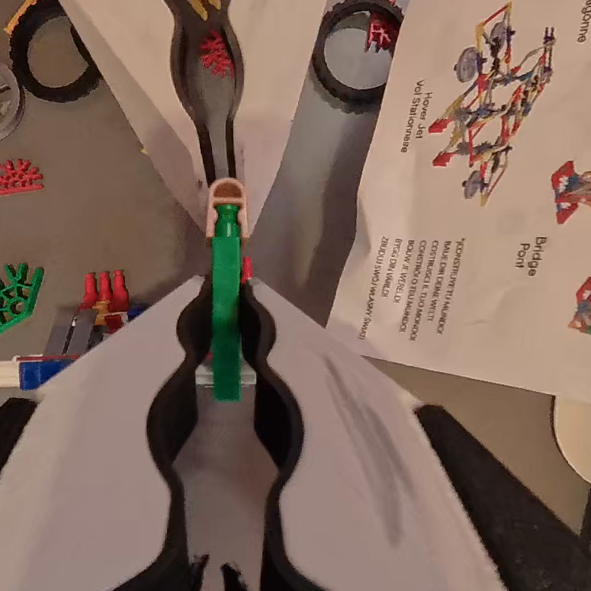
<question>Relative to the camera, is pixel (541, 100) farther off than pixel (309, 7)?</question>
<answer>Yes</answer>
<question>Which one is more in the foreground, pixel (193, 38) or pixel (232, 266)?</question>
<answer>pixel (232, 266)</answer>
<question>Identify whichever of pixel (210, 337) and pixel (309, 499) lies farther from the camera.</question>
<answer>pixel (210, 337)</answer>
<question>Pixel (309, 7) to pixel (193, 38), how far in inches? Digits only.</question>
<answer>6.2</answer>
